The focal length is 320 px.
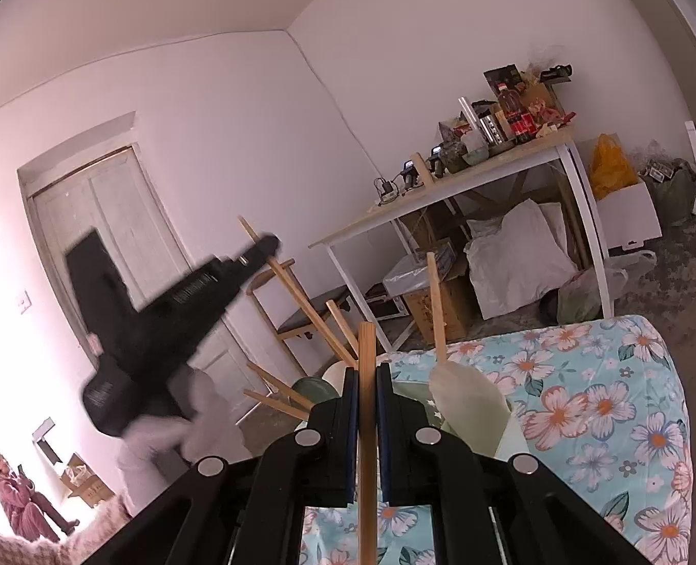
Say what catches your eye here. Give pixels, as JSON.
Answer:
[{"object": "green rack", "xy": [412, 390]}]

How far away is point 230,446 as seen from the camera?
0.505ft

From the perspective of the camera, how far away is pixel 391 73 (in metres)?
2.018

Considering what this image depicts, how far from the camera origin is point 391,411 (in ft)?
0.286

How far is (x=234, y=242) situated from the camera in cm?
181.9

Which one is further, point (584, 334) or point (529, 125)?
point (529, 125)

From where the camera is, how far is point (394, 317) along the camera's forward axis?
206.8 cm

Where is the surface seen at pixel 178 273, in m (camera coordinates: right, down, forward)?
(-1.028, -0.069, 1.726)

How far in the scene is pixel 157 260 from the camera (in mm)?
1651

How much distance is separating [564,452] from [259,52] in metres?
3.041

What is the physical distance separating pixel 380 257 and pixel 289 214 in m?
0.772

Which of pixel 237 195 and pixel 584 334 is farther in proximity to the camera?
pixel 237 195

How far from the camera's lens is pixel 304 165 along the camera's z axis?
2201 mm

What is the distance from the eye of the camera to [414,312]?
1.507 metres

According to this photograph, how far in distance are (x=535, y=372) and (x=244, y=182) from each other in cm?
197.0

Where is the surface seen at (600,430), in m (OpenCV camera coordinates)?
(0.239, 0.137, 0.202)

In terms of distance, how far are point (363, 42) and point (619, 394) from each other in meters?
2.716

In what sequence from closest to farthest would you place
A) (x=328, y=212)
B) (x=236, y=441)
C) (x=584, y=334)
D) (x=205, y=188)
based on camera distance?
(x=236, y=441) < (x=584, y=334) < (x=205, y=188) < (x=328, y=212)
